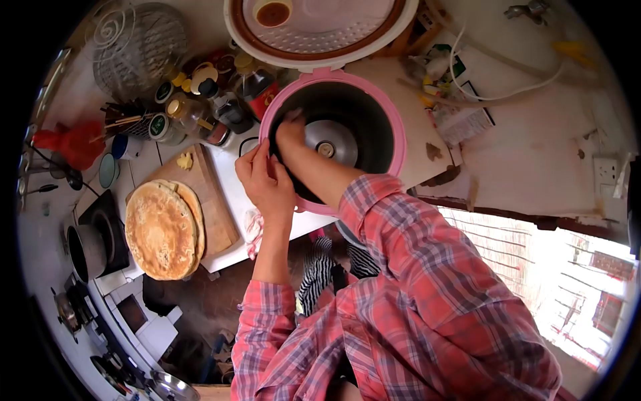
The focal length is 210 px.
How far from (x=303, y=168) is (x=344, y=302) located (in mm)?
206

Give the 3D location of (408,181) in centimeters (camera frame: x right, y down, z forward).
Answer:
(23.3, -8.3, 59.1)

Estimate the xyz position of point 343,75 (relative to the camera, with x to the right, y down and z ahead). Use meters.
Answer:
(0.020, -0.243, 0.317)

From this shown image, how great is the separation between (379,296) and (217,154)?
538 millimetres

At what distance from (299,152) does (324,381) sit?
0.986 ft

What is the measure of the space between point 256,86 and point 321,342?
42.3cm

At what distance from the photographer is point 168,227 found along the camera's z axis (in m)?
0.429

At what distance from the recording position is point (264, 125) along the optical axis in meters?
0.308

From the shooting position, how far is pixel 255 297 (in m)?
0.279

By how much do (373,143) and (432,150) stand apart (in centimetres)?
22.5

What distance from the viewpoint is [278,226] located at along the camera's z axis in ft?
0.970

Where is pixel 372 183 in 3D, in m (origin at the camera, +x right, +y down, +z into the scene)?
(0.049, -0.030, 0.240)

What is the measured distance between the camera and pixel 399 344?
0.505ft

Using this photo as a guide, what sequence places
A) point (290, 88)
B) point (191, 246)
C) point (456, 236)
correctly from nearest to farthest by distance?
point (456, 236) < point (290, 88) < point (191, 246)

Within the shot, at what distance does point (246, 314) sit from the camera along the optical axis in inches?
10.96

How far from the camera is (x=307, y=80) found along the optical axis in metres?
0.309

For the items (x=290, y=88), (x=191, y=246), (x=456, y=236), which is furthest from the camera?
(x=191, y=246)

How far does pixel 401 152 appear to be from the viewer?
348 mm

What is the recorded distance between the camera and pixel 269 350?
0.232 m

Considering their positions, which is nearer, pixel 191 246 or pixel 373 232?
pixel 373 232

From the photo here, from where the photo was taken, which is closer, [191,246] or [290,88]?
[290,88]

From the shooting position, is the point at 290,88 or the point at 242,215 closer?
the point at 290,88

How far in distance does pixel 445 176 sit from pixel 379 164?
328mm
